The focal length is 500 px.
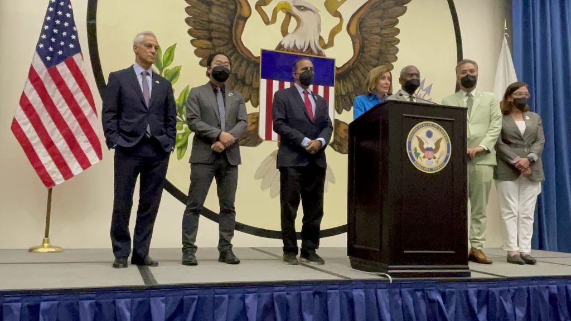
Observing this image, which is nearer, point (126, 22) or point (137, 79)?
point (137, 79)

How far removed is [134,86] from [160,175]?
1.89ft

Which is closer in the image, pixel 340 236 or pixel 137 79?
pixel 137 79

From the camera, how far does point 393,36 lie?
17.5 ft

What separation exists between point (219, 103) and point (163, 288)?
1.44m

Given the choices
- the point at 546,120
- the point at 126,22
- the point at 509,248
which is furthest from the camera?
the point at 546,120

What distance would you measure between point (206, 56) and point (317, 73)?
43.3 inches

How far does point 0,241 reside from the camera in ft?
13.4

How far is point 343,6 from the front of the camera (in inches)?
203

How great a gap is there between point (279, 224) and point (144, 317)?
2.57 meters

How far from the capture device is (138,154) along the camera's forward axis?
3.06m

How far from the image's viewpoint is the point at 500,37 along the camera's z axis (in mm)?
5832

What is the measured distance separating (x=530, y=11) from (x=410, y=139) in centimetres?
383

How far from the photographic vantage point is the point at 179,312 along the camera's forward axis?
2410 millimetres

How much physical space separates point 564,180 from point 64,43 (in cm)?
515

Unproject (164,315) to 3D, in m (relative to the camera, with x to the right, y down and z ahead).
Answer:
(-0.57, 0.74, 2.37)

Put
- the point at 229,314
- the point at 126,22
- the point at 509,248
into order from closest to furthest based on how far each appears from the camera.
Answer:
the point at 229,314 < the point at 509,248 < the point at 126,22

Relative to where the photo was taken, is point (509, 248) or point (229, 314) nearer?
point (229, 314)

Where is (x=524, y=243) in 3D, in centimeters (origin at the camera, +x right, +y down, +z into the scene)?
(179, 62, 374)

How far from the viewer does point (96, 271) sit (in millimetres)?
2846

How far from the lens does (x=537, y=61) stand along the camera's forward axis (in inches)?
219

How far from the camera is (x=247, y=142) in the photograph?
15.7ft

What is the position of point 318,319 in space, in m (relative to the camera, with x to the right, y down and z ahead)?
(0.17, 0.82, 2.59)
